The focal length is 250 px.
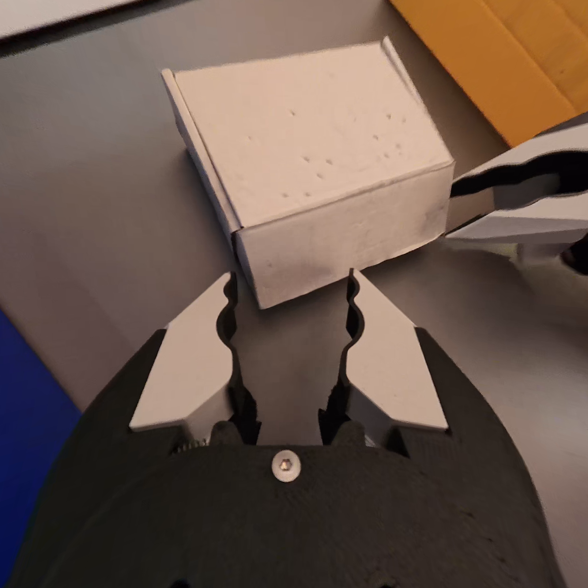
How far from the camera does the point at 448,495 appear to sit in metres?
0.046

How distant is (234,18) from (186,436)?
331 millimetres

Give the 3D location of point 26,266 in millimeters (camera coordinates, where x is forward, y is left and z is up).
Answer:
(154, 167, 17)

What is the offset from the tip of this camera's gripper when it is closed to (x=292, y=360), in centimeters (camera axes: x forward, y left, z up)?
(2.0, 0.1, -6.1)

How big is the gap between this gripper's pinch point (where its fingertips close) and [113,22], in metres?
0.258

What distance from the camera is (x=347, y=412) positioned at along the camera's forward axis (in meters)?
0.075

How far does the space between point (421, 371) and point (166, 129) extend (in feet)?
0.768

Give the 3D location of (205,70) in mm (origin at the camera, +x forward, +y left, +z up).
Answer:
(144, 51, 130)

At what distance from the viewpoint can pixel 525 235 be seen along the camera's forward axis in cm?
14.5

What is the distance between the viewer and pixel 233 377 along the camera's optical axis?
0.240ft

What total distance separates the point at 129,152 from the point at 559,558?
42.8 cm

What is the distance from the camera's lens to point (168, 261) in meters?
0.171

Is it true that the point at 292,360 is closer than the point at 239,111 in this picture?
No

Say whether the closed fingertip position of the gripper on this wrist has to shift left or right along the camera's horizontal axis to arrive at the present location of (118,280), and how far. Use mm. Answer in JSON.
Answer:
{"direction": "left", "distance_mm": 115}

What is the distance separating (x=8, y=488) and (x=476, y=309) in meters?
0.323

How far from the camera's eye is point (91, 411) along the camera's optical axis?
0.212 feet

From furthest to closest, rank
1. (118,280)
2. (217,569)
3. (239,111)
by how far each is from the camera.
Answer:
(118,280) → (239,111) → (217,569)

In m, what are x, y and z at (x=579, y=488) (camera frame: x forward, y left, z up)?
(0.192, -0.222, -0.151)

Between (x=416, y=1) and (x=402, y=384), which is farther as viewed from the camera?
(x=416, y=1)

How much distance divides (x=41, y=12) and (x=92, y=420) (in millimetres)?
308

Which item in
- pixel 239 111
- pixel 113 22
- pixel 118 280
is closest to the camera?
pixel 239 111

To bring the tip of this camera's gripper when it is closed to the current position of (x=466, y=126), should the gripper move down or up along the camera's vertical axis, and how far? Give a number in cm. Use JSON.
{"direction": "up", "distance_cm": 15.7}

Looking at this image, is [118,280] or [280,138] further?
[118,280]

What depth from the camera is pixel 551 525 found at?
0.594ft

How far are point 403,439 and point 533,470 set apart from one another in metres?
0.227

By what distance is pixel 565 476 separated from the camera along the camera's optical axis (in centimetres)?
19.2

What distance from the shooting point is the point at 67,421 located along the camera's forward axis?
13.7cm
